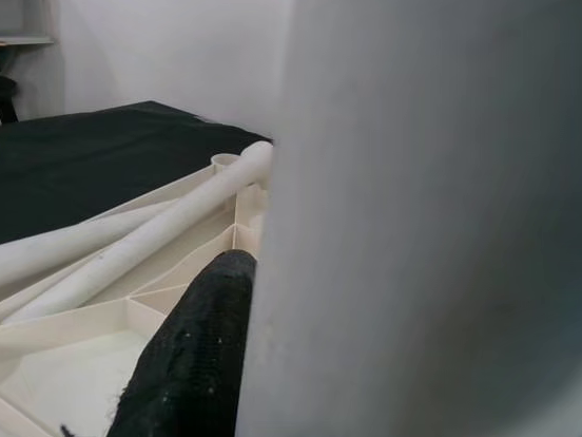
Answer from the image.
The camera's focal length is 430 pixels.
In terms of distance to the camera, between the surface at (139, 206) and the surface at (447, 164) the larger belongs to the surface at (139, 206).
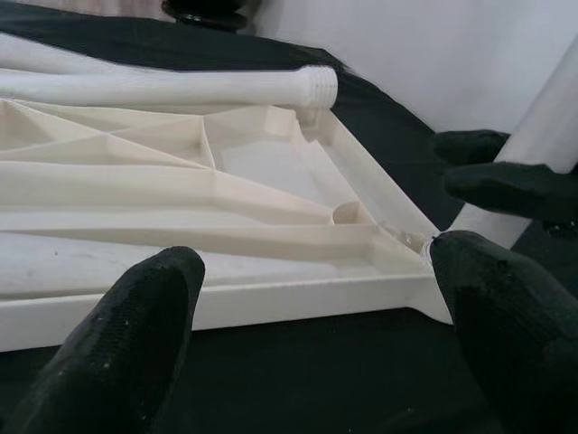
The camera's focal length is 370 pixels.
In terms of distance to the camera, between the surface at (532, 316) and the surface at (86, 128) the larger belongs to the surface at (86, 128).
